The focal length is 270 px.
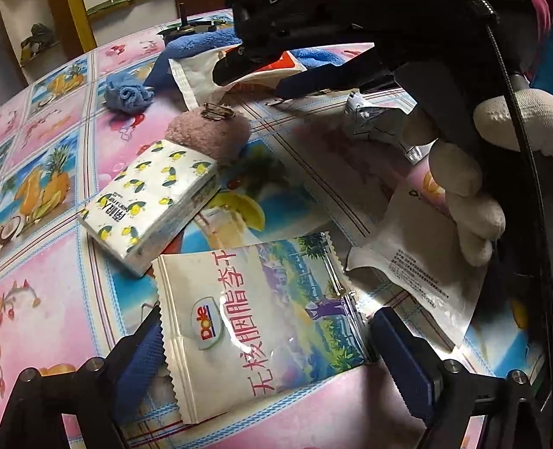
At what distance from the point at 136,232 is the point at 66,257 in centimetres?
7.2

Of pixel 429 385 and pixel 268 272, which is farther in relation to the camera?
pixel 268 272

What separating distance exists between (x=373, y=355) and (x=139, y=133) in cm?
22.6

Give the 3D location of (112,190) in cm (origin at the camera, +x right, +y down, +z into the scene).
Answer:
(-8.9, -2.0, 12.5)

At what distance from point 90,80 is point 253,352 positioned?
0.45m

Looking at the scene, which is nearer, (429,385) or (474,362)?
(429,385)

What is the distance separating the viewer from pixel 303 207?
147mm

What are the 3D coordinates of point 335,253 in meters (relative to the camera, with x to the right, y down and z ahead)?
(0.028, 0.014, 0.124)

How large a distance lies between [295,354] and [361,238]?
0.228ft

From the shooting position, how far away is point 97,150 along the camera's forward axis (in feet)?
0.61

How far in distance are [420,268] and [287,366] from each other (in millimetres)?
80

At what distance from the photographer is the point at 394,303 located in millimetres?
114

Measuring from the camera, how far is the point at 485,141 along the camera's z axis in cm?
8.0

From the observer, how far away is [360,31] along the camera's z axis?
8.4 centimetres

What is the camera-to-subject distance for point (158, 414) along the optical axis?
85 mm

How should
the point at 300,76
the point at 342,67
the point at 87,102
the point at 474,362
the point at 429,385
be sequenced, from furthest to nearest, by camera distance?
1. the point at 87,102
2. the point at 300,76
3. the point at 342,67
4. the point at 474,362
5. the point at 429,385

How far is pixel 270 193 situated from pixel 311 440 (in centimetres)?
12.8

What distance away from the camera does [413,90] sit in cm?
9.4

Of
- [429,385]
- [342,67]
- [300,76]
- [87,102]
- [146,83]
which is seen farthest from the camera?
[87,102]

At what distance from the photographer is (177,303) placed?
0.10 metres

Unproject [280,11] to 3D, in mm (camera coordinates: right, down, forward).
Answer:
(2, -83, 80)

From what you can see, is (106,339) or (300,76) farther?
(300,76)

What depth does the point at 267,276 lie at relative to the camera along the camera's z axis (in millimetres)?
112
